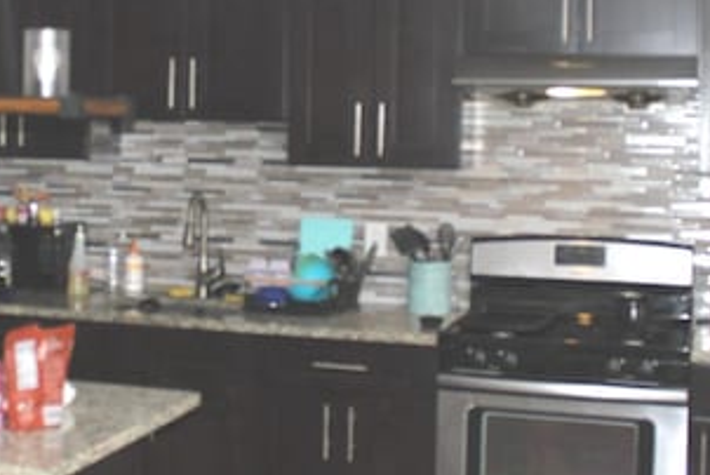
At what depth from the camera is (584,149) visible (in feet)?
15.6

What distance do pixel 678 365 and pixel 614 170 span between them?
889mm

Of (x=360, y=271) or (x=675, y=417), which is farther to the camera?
(x=360, y=271)

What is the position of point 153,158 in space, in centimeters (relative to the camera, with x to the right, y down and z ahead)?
(-78, -30, 514)

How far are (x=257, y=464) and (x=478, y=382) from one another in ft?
2.67

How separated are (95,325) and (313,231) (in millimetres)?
887

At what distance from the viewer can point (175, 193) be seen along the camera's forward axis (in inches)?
202

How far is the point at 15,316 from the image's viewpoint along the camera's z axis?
467cm

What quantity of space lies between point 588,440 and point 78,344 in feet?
5.70

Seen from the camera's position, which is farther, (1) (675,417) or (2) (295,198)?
(2) (295,198)

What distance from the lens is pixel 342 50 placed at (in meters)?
4.61

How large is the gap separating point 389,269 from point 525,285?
53cm

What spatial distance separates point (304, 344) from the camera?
14.5ft

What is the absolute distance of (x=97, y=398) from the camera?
3.34 meters

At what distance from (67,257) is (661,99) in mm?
2225

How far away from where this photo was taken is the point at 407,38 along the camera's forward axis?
4548mm

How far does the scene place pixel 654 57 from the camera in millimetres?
4295

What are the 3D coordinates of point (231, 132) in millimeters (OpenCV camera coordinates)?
(-469, -398, 5057)

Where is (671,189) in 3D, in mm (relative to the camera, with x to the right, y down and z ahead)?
(1075, -169, 4689)

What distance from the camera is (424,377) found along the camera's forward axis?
14.1 feet
